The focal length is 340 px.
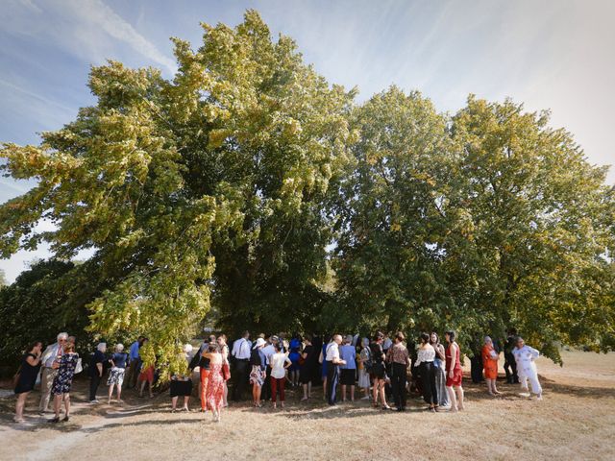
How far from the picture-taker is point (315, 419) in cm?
912

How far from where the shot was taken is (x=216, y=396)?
29.3 ft

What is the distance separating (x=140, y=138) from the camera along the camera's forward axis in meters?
9.93

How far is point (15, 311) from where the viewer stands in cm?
1552

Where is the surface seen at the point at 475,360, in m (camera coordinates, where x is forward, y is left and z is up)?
(15.16, -7.55, -5.86)

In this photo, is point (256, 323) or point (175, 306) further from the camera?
point (256, 323)

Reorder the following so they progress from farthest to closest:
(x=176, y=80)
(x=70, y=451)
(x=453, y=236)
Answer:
1. (x=453, y=236)
2. (x=176, y=80)
3. (x=70, y=451)

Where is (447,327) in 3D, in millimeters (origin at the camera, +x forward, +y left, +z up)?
(11531, -4791, -3309)

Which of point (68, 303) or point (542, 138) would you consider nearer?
point (68, 303)

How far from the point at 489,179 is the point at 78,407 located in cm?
1843

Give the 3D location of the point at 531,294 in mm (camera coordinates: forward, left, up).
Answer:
(14758, -9841, -2803)

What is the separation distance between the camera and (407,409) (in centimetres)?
999

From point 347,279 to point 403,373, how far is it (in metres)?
5.69

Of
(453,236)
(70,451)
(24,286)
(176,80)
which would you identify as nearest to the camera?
(70,451)

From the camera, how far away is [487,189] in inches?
642

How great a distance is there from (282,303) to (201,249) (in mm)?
5285

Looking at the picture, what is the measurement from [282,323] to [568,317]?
13045mm

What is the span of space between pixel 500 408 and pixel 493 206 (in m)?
8.84

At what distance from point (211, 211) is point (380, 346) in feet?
21.3

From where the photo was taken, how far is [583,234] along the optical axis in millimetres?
13688

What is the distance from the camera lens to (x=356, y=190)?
14461 millimetres

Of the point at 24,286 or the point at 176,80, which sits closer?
the point at 176,80

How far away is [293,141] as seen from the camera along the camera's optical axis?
39.4 ft
